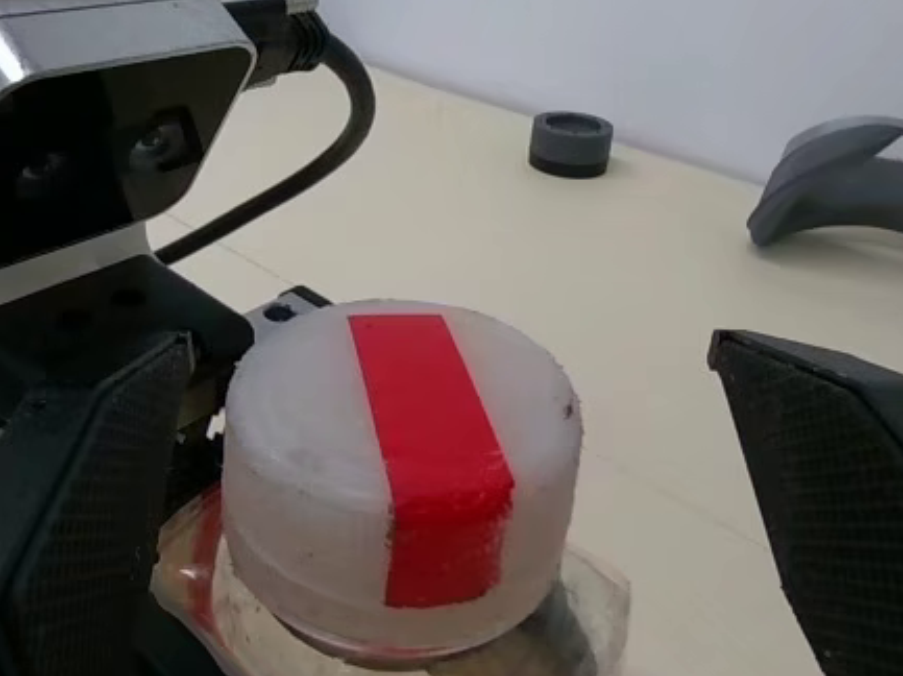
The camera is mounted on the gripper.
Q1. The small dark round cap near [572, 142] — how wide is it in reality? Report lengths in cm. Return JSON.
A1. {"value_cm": 5.7}

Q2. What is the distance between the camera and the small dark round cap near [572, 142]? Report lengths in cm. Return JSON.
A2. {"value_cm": 60.8}

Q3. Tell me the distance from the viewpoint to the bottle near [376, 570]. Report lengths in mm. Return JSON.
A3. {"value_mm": 87}

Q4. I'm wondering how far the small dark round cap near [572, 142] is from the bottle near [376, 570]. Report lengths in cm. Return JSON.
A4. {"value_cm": 55.8}

